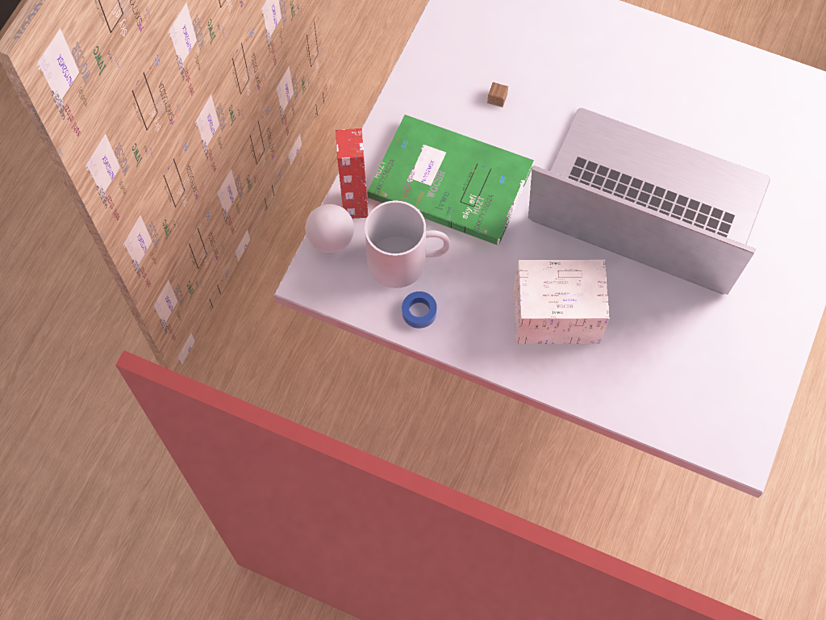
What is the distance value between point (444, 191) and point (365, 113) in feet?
3.06

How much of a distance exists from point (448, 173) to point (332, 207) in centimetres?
20.4

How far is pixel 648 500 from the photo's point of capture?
8.170ft

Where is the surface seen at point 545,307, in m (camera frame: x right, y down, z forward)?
(0.191, -0.003, 1.805)

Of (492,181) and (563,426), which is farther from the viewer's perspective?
(563,426)

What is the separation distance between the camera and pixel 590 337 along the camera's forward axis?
1.87 m

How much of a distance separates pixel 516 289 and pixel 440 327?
13.1 centimetres

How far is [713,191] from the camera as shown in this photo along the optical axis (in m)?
1.98

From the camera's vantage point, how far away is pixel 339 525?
5.612 feet

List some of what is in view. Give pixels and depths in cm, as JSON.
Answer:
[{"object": "box", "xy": [352, 172], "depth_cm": 184.1}, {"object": "book", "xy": [452, 178], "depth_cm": 197.8}]

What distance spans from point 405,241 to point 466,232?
0.318 feet

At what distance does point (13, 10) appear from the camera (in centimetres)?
295.5

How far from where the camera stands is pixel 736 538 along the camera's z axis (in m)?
2.46

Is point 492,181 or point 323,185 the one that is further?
point 323,185

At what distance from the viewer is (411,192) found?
77.49 inches

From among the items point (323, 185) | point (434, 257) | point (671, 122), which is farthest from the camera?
point (323, 185)

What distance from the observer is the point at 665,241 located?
71.46 inches

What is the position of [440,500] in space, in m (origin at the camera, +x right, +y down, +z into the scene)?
(0.030, 0.209, 1.381)
